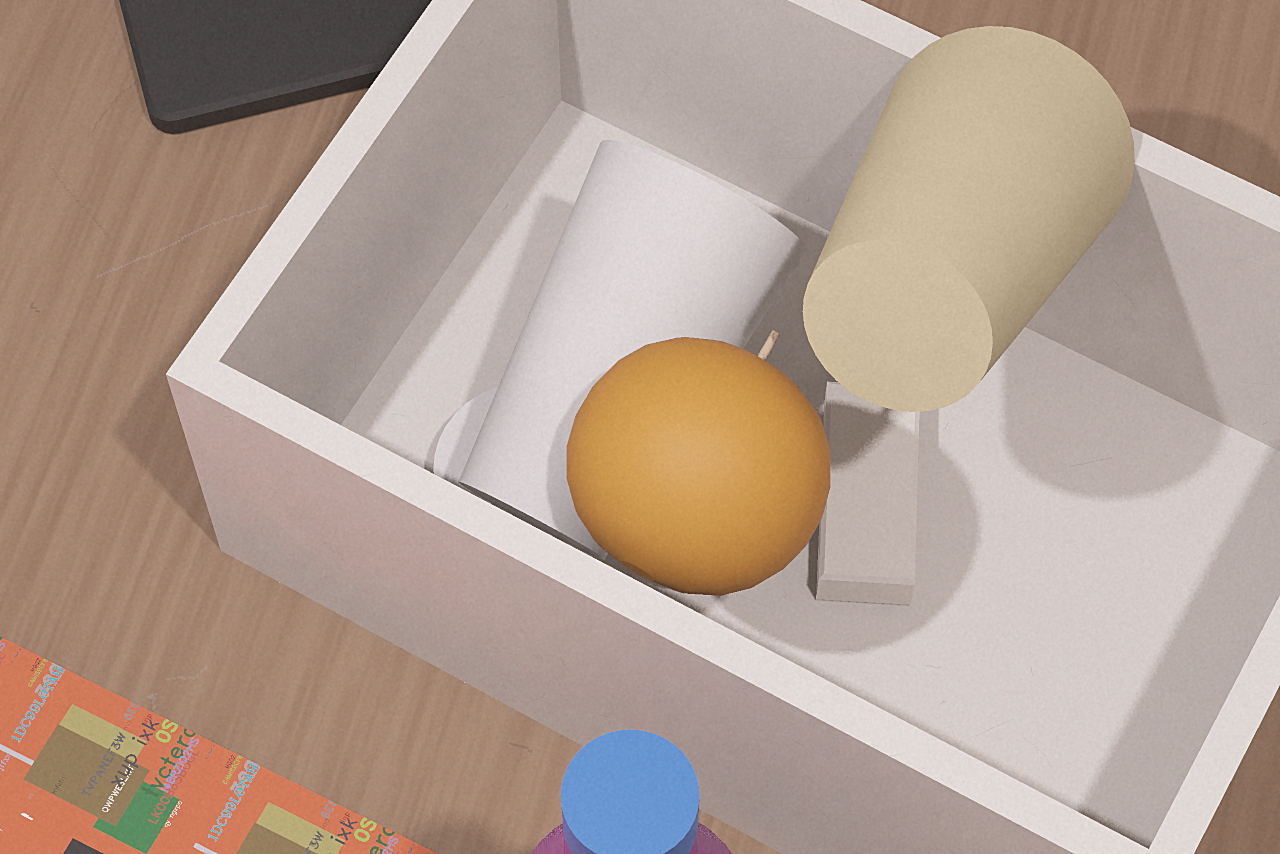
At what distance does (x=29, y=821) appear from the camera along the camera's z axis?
874 mm

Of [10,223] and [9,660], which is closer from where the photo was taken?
[9,660]

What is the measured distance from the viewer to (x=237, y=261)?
3.211 feet

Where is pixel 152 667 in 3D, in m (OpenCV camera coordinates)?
(-0.147, 0.072, 0.918)

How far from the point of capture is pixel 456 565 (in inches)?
32.76

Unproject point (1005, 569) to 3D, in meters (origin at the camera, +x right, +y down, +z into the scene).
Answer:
(0.111, 0.043, 0.929)

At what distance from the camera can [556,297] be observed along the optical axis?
86.5 centimetres

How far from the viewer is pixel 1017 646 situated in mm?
918

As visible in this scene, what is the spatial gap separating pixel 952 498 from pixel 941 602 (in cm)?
3.5

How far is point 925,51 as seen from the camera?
858mm

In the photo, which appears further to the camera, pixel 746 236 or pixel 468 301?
pixel 468 301

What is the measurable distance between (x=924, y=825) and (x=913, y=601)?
0.418ft

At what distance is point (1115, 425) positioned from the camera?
950mm

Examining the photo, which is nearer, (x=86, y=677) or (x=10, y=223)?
(x=86, y=677)

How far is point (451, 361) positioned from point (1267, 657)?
290 mm

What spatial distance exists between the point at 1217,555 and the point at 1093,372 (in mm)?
71

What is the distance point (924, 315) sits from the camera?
0.783 m

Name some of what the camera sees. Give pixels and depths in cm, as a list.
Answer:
- block (868,502): 91.8 cm
